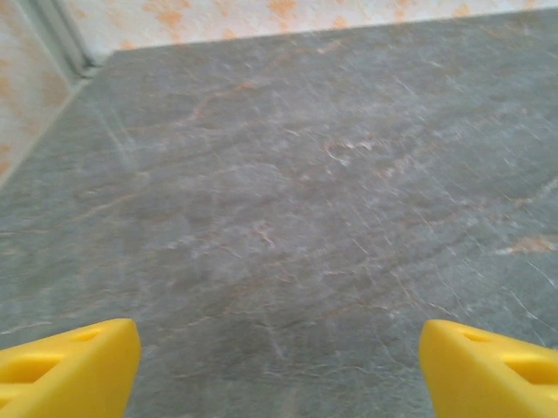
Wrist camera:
Question: Measured from the camera, is the spot at 336,119 farther than the spot at 374,294?
Answer: yes

Question: closest to cam between the spot at 23,144 and the spot at 193,200?
Answer: the spot at 193,200

Question: camera to the spot at 262,387 distance pls
Answer: roughly 160 millimeters

